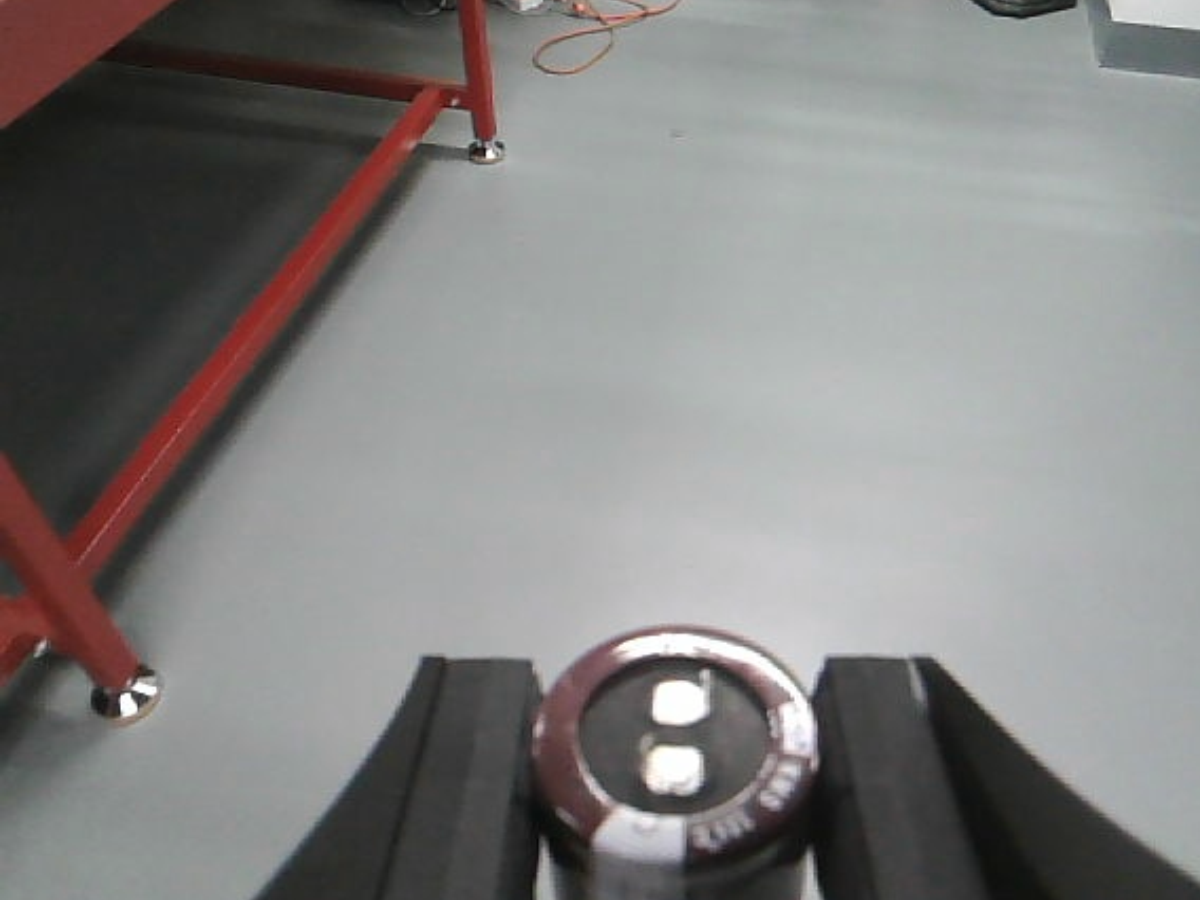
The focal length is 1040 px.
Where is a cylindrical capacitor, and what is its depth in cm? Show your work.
Location: (672, 772)
Opposite edges: (546, 809), (805, 809)
Span in pixels = 805 - 546 = 259 px
Actual span ≈ 2.8 cm
Depth = focal length * actual span / span in pixels = 1040 * 2.8 / 259 = 11.2 cm
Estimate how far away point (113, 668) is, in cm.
124.7
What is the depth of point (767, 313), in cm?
181.4
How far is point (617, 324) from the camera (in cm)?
179.4
